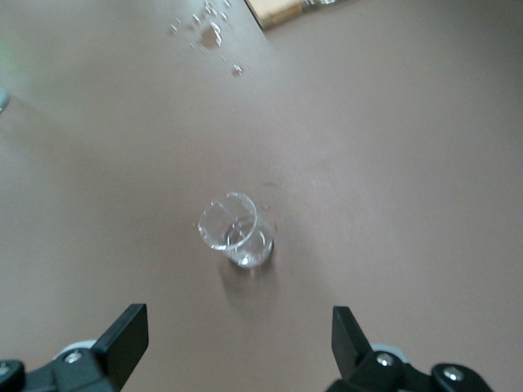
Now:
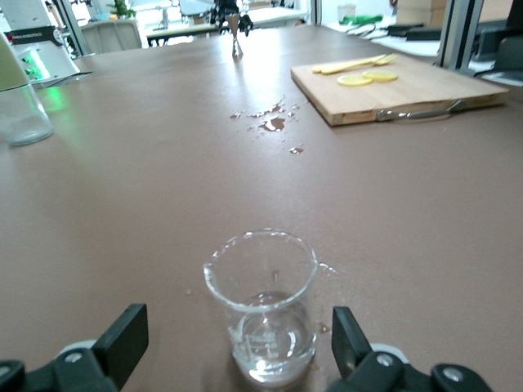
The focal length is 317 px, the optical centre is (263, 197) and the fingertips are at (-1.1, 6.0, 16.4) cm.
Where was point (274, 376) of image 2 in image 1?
[254, 262]
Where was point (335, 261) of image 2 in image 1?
[282, 178]
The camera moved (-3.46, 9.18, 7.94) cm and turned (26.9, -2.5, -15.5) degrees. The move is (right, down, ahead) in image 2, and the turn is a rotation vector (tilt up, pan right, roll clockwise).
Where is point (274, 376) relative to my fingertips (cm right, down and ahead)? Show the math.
In image 1: (254, 262)
Lens distortion: small
Corrected for the turn = (254, 262) rotated by (-26.9, 2.5, 15.5) degrees = (223, 442)
Shift in y = 442 - 376 = 66 px
Pixels from centre = 442 - 197 = 245 px
Depth = (focal length · move down - pixels from centre · move ahead) / shift = (317 · 9.18 - 245 · 7.94) / 66 = (2910.06 - 1945.3) / 66 = 964.76 / 66 = 14.6 cm
Right of the camera = (x - centre x) · depth / focal length = (274 - 263) · 14.6 / 317 = 0.5 cm
Down from the camera = (y - centre y) · depth / focal length = (376 - 197) · 14.6 / 317 = 8.2 cm
From the fingertips = (right, down, depth) - fingertips = (0.5, 8.2, 14.6) - (-1.1, 6.0, 16.4) = (1.6, 2.2, -1.8) cm
Would the fingertips close on that exact spot? no
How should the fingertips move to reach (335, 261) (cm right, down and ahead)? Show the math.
In image 1: (282, 178)
Lens distortion: small
Corrected for the turn = (282, 178) rotated by (-26.9, 2.5, 15.5) degrees = (282, 342)
Shift in y = 342 - 261 = 81 px
Pixels from centre = 342 - 197 = 145 px
Depth = (focal length · move down - pixels from centre · move ahead) / shift = (317 · 9.18 - 145 · 7.94) / 81 = (2910.06 - 1151.3) / 81 = 1758.76 / 81 = 21.7 cm
Right of the camera = (x - centre x) · depth / focal length = (335 - 263) · 21.7 / 317 = 4.9 cm
Down from the camera = (y - centre y) · depth / focal length = (261 - 197) · 21.7 / 317 = 4.4 cm
From the fingertips = (right, down, depth) - fingertips = (4.9, 4.4, 21.7) - (-1.1, 6.0, 16.4) = (6.0, -1.6, 5.3) cm
Would the fingertips close on that exact spot? no
